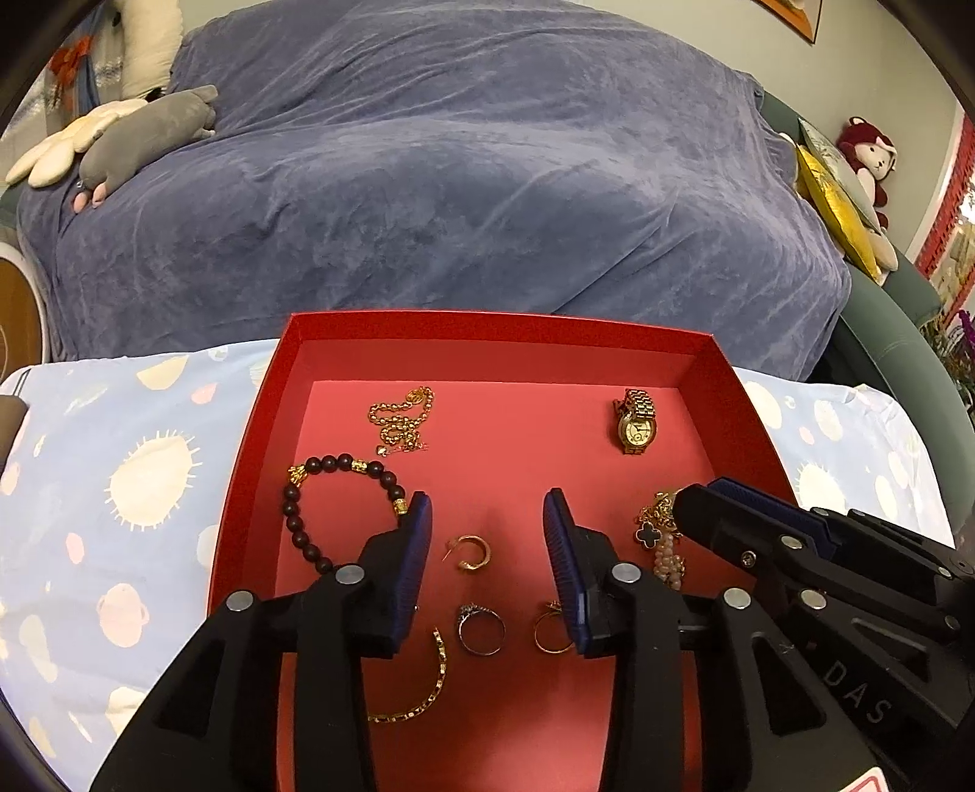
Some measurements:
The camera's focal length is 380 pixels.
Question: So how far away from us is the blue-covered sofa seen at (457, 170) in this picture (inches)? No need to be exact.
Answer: About 20 in.

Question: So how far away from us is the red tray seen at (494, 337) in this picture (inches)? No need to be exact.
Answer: About 8 in.

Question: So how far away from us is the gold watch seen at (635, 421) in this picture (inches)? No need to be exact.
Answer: About 8 in.

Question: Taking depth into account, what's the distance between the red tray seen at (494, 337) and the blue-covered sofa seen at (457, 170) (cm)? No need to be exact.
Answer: My estimate is 47 cm.

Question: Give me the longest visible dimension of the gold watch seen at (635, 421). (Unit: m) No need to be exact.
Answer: 0.04 m, roughly.

